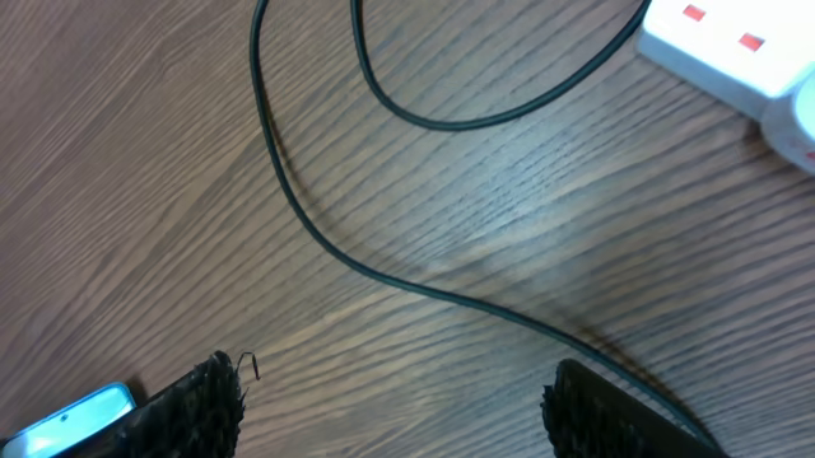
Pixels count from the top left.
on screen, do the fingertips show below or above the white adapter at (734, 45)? Below
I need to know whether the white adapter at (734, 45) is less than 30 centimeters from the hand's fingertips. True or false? True
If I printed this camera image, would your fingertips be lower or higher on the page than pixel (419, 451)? Higher
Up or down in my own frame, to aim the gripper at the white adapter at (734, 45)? Up
